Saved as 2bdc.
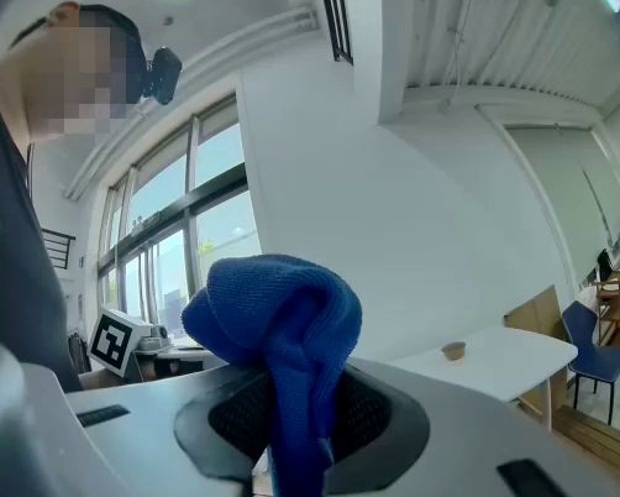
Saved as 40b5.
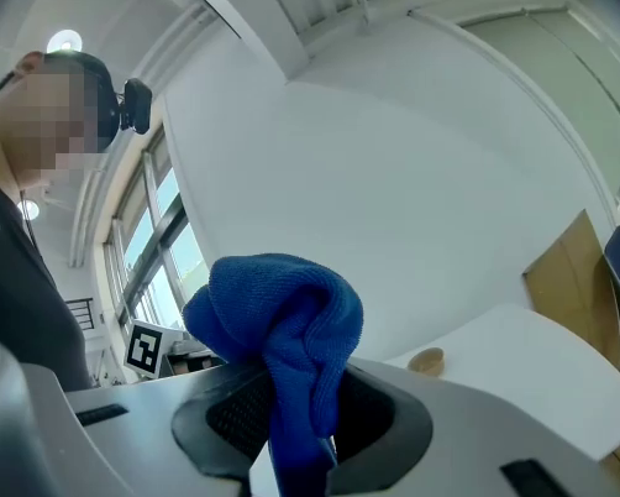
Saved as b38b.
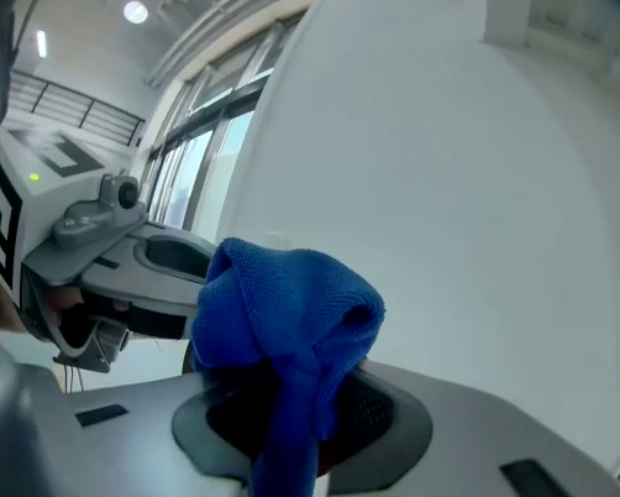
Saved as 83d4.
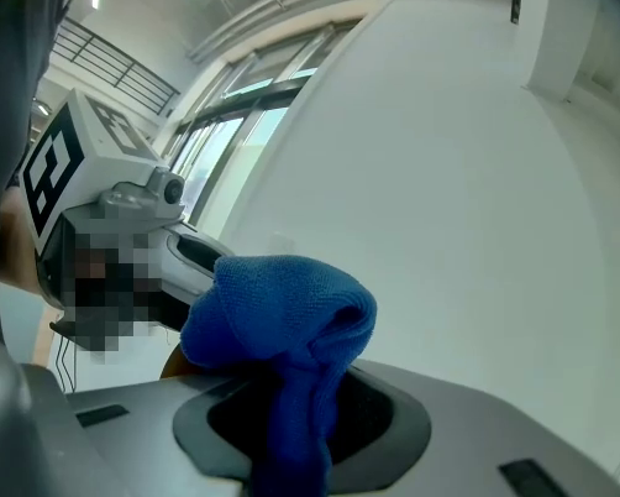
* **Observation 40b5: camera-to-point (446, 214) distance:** 0.70 m
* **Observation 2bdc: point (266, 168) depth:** 1.44 m
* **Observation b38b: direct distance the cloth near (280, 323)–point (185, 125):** 2.89 m
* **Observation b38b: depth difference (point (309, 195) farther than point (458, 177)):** 0.21 m
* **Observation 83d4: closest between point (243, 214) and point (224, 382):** point (224, 382)
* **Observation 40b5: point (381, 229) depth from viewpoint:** 0.80 m
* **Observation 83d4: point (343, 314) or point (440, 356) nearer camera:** point (343, 314)
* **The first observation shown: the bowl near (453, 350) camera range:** 0.64 m
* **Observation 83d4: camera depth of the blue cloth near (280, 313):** 0.07 m
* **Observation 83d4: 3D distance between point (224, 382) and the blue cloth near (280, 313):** 0.04 m
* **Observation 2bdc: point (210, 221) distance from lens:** 1.86 m
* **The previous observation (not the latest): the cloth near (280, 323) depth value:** 0.07 m
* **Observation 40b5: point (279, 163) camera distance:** 0.99 m
